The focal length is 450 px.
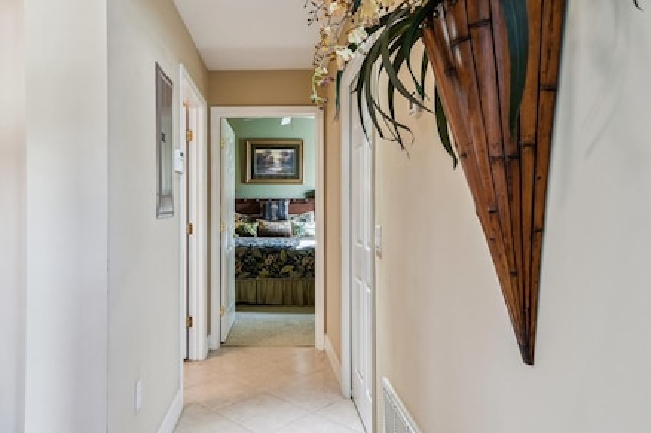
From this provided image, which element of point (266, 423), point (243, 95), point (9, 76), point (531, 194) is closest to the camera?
point (531, 194)

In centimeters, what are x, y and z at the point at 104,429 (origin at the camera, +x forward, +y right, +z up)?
(138, -71, -68)

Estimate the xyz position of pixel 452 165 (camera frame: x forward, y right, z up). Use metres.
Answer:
(1.12, 0.30, 0.12)

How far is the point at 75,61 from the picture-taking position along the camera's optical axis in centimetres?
133

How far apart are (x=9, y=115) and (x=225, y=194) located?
7.18 feet

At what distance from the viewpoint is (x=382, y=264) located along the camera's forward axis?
1867 mm

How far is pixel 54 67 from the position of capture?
1.33m

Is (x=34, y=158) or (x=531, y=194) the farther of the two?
(x=34, y=158)

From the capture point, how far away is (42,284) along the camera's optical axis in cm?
136

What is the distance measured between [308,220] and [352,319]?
403cm

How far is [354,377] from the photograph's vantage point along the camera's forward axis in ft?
9.33

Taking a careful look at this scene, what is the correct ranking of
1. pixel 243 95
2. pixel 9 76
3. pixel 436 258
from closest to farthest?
pixel 436 258 → pixel 9 76 → pixel 243 95

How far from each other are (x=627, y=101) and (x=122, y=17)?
60.3 inches

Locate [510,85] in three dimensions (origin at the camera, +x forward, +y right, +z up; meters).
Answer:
(0.66, 0.26, 0.19)

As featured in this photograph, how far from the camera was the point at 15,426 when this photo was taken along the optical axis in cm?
172

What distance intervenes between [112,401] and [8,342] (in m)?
0.65

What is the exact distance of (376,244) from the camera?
6.37 ft

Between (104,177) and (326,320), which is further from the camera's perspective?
(326,320)

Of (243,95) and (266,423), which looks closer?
(266,423)

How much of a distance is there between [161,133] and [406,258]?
1301 mm

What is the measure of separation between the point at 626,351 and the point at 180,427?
7.75 feet

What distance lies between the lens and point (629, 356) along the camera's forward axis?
608mm

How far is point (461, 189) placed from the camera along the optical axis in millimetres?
1075
